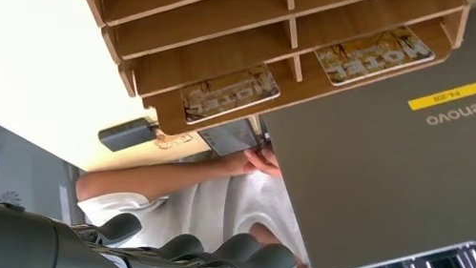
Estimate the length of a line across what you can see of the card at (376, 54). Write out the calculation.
True span ≈ 5.3 cm
Opposite edges: (325, 69), (422, 41)
Apparent span = √((422 − 325)² + (69 − 41)²) = 101 px
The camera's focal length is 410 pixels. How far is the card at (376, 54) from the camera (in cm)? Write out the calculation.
Depth = focal length × true span ÷ apparent span = 410 × 5.3 ÷ 101 = 21.5 cm
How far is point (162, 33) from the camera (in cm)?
23.4
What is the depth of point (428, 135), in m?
0.380
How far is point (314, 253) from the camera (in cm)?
35.0
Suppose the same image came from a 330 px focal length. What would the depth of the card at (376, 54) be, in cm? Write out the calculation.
Depth = focal length × true span ÷ apparent span = 330 × 5.3 ÷ 101 = 17.3 cm
